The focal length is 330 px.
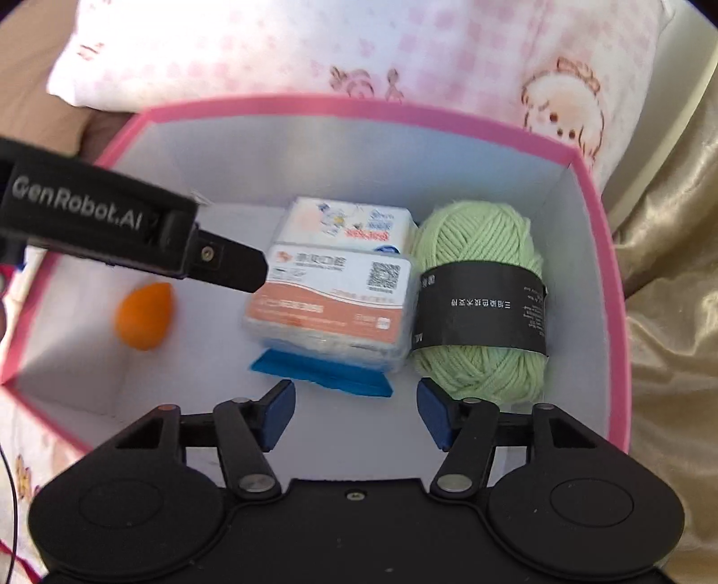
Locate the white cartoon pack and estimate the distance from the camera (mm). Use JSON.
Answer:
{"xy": [346, 223], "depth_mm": 201}

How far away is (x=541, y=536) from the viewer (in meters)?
0.04

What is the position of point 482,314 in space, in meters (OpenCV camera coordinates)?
(0.058, 0.001, 0.144)

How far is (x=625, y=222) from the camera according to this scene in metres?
0.33

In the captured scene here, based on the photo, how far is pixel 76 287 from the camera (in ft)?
0.48

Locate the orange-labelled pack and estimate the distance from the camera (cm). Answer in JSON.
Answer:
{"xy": [330, 310], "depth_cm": 16.1}

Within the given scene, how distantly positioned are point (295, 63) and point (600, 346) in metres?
0.29

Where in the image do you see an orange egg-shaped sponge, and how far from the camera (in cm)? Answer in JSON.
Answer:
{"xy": [144, 316], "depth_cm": 19.1}

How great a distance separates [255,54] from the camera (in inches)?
8.38

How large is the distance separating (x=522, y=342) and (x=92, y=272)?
0.24 meters

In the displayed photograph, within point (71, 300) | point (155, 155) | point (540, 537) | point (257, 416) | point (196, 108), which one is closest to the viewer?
point (540, 537)

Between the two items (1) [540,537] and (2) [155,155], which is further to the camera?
(2) [155,155]

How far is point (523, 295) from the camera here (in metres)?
0.14

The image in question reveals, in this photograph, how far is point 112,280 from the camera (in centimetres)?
18.0

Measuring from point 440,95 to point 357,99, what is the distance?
9.9 cm

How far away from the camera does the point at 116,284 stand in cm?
18.5

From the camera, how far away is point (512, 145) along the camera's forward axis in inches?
6.05

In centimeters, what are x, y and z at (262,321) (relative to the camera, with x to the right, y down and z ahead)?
(-4.6, 0.5, 16.4)

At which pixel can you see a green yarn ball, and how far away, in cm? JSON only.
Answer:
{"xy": [480, 292], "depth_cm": 14.7}

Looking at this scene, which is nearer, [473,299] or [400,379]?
[473,299]

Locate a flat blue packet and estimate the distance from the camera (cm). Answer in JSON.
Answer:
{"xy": [323, 371], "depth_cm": 18.3}

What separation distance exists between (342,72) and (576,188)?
195 mm
